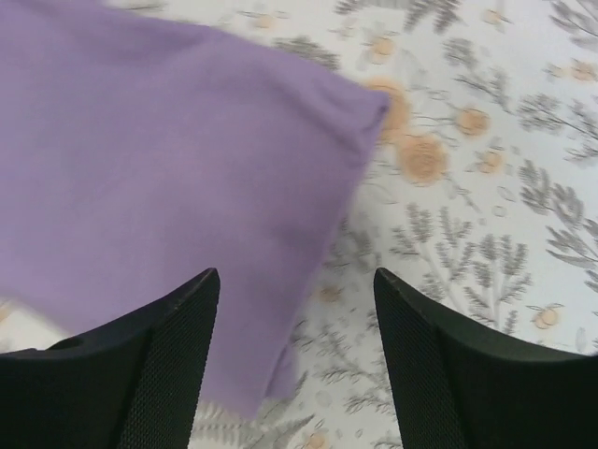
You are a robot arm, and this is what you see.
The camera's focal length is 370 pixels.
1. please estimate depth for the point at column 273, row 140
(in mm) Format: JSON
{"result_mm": 227}
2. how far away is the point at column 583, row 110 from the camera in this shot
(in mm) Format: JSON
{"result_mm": 216}
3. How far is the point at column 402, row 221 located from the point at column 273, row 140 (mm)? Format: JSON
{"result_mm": 94}
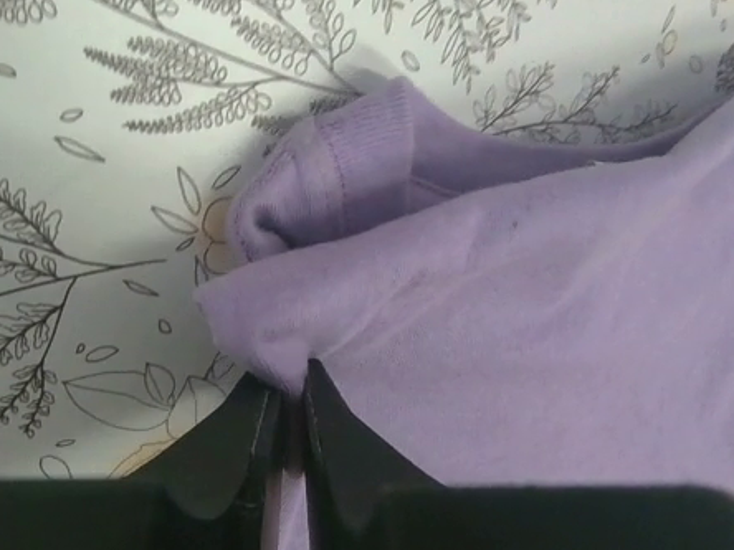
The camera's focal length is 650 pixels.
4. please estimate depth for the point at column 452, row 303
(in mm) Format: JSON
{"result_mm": 167}
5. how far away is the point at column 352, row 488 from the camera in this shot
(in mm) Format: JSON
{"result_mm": 76}
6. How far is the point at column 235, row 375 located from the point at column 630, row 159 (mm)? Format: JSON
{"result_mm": 131}
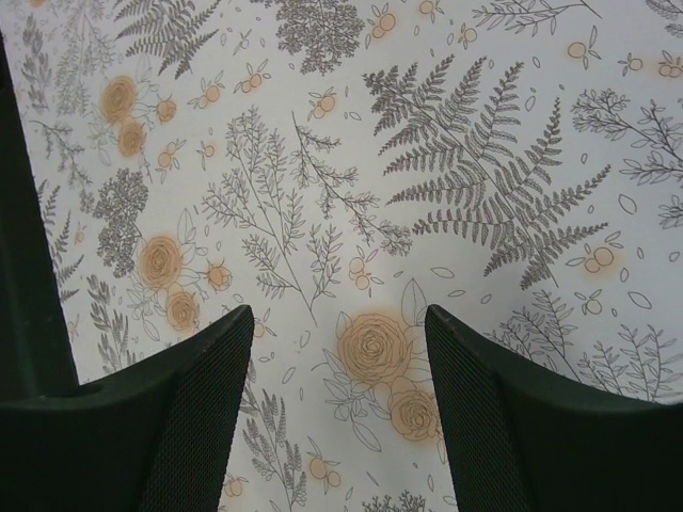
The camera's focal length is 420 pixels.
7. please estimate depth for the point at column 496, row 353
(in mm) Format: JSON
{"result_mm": 99}
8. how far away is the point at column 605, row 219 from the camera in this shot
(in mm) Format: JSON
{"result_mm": 199}
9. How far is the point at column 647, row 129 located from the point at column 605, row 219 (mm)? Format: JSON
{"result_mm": 46}
